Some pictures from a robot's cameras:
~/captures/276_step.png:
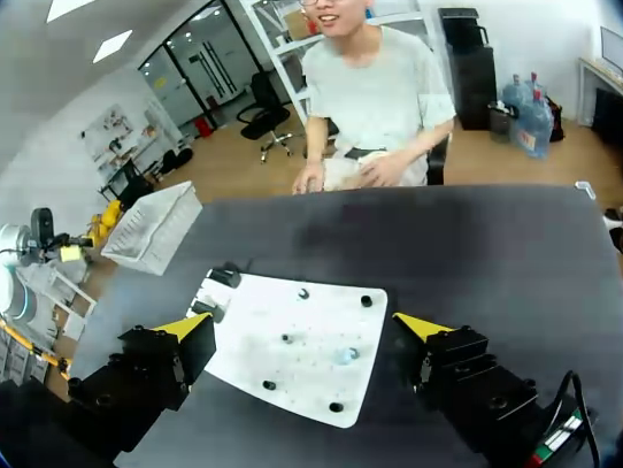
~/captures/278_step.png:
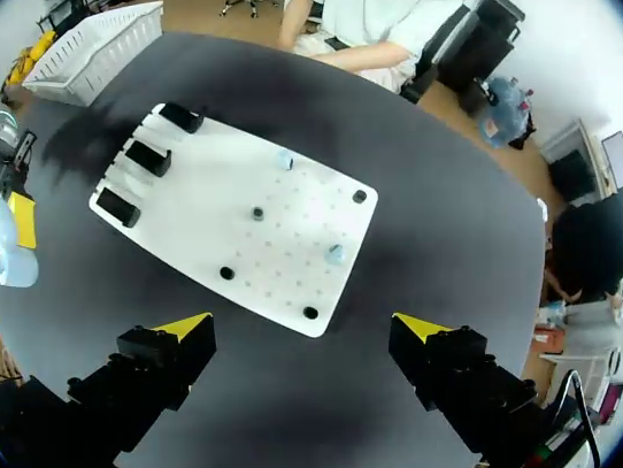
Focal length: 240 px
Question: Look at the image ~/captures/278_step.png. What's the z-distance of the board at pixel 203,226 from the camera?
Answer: 0.214 meters

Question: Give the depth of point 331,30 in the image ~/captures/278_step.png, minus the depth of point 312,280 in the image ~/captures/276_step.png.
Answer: 0.290 meters

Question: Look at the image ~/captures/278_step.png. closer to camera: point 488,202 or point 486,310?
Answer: Point 486,310

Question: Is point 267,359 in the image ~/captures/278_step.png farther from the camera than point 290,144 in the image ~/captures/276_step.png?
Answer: No

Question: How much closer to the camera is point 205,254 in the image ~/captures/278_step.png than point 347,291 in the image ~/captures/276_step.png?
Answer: 0.074 meters

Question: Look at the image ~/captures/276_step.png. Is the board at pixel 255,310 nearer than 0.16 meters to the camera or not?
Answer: No

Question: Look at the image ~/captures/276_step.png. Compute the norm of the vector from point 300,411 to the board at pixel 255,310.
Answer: 0.152 meters

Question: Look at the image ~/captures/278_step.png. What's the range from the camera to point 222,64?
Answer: 0.281 meters

